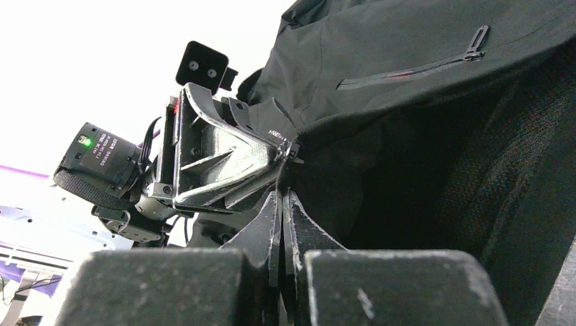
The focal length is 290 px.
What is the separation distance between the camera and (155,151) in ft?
0.90

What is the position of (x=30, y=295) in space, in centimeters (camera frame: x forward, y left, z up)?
(75.1, 65.8, -33.7)

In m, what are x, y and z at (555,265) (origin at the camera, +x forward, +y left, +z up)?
(0.146, -0.135, -0.051)

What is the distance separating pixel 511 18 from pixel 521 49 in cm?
4.0

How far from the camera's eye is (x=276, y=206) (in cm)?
11.9

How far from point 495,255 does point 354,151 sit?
105mm

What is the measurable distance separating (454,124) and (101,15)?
0.83 meters

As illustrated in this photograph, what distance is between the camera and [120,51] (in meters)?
0.74

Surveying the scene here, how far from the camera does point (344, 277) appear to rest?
0.106 ft

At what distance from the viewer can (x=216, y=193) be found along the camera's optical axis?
191 mm

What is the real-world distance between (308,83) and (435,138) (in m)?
0.23

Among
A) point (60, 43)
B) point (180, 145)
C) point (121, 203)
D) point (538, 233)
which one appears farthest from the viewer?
point (60, 43)

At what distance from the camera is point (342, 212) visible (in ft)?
0.74

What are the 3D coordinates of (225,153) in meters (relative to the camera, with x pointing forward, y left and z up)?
(0.192, 0.039, 0.007)

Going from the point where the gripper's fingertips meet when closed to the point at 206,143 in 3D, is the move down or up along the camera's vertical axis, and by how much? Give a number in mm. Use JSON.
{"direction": "up", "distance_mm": 32}

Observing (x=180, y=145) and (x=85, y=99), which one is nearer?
(x=180, y=145)

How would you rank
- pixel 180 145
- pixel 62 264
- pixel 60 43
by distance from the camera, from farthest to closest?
pixel 62 264 > pixel 60 43 > pixel 180 145

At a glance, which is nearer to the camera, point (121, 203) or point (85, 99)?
point (121, 203)

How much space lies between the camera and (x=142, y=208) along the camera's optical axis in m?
0.28

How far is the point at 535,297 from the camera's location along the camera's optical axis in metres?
0.15

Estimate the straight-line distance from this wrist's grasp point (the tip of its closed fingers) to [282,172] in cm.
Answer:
1.4

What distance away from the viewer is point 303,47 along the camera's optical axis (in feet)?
1.39

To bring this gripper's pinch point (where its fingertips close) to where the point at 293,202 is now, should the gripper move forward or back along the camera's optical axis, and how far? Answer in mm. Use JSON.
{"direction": "back", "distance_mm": 24}

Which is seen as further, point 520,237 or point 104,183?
point 104,183

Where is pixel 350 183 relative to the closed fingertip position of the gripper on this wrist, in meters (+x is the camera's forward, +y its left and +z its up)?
(0.074, -0.050, 0.002)

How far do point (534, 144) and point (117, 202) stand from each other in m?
0.33

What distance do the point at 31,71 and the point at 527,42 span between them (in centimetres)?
92.3
